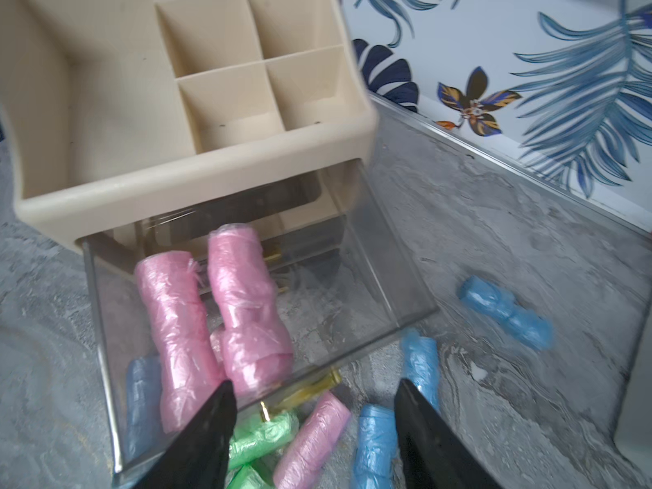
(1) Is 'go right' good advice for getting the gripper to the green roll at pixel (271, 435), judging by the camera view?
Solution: no
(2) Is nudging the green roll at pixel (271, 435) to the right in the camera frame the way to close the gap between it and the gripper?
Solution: yes
